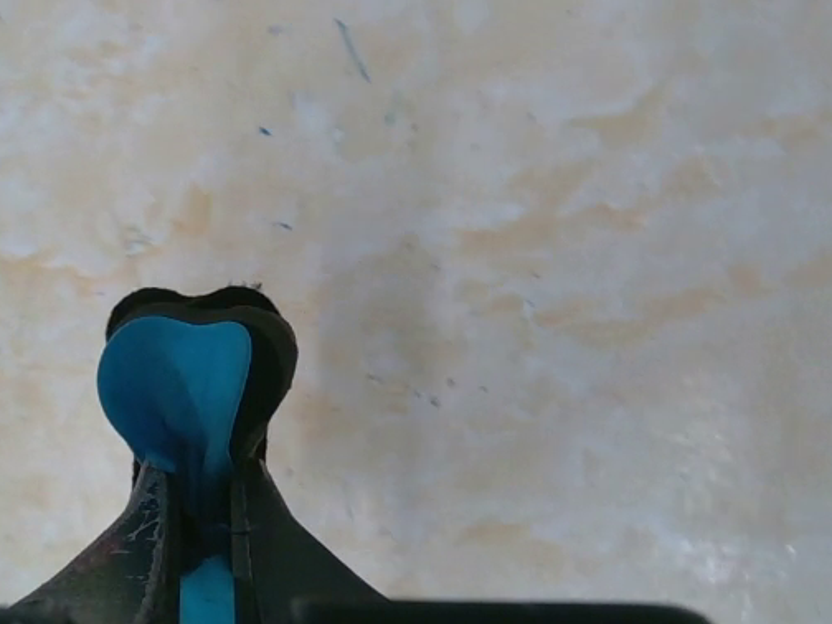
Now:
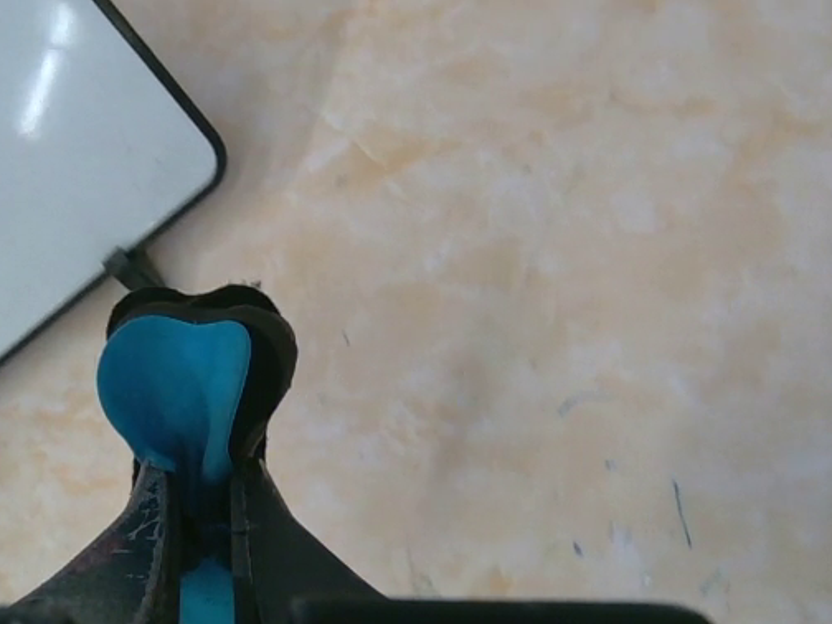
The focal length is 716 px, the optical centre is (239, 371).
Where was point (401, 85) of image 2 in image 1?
out of view
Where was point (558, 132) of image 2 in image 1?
out of view
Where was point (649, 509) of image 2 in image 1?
[326, 59]
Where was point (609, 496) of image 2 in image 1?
[286, 63]
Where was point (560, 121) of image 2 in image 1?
out of view
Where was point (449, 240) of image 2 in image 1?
out of view
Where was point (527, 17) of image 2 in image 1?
out of view
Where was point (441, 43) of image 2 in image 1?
out of view
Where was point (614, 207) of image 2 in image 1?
out of view
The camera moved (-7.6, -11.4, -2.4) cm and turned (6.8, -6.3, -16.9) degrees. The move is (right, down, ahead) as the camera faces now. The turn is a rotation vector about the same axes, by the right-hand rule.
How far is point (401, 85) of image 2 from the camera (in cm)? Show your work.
Match in image 1: out of view, so can't triangulate
Estimated depth ≈ 35.8 cm
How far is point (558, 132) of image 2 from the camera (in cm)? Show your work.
Match in image 1: out of view, so can't triangulate
Estimated depth ≈ 32.0 cm
